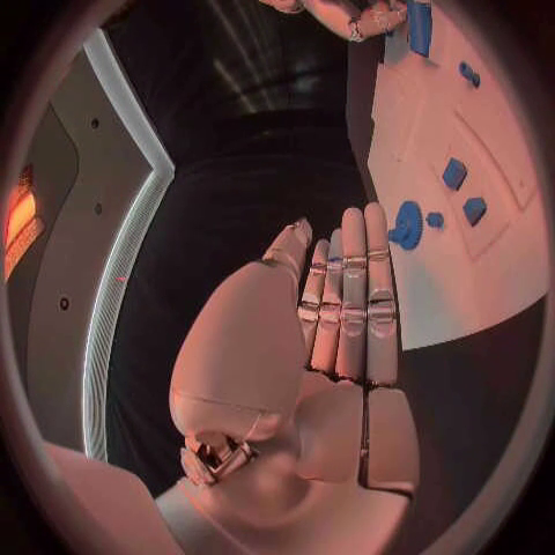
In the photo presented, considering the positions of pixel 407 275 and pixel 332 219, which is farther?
pixel 332 219

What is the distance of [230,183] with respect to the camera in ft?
3.527

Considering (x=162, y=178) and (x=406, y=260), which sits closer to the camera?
(x=406, y=260)

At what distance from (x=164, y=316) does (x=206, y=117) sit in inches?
54.76

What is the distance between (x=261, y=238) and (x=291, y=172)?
44.8cm

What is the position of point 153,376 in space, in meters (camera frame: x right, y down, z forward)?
(-0.805, 0.512, 0.735)

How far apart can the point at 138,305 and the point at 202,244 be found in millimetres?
715

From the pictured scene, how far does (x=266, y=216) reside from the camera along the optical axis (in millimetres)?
886

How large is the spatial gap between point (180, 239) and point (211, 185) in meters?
0.432

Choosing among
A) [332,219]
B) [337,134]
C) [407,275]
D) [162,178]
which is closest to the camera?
[407,275]

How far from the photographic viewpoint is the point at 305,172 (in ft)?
3.065

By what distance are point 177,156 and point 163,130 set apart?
298 mm

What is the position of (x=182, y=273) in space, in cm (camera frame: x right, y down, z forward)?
(-63.3, -2.0, 91.4)

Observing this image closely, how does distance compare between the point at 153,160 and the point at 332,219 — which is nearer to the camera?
the point at 332,219

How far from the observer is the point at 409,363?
19.0 centimetres

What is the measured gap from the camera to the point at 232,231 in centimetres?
91.0

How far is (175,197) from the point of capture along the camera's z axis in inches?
49.17

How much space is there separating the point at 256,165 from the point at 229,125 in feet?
1.591

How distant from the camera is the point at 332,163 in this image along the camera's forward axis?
91.3 centimetres

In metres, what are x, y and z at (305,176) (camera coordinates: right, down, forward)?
(0.176, -0.522, 0.924)

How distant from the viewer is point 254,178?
102.4cm

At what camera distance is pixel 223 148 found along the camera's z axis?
126.1cm

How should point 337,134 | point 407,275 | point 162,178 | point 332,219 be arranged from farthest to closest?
1. point 162,178
2. point 337,134
3. point 332,219
4. point 407,275
